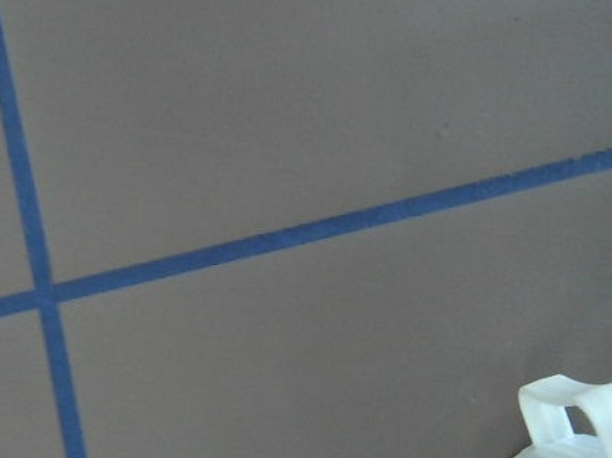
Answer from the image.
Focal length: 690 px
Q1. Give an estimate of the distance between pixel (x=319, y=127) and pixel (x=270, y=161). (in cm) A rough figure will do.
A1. I get 3 cm.

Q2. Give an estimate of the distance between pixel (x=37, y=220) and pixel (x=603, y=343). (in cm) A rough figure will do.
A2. I get 28 cm.

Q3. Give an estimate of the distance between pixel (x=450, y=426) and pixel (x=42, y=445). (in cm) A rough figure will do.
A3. I get 20 cm.

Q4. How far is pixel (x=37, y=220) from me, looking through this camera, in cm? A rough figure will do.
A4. About 33 cm from the camera.

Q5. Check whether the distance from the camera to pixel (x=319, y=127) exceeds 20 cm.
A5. yep

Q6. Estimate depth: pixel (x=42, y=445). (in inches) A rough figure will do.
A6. It's about 12 in away.

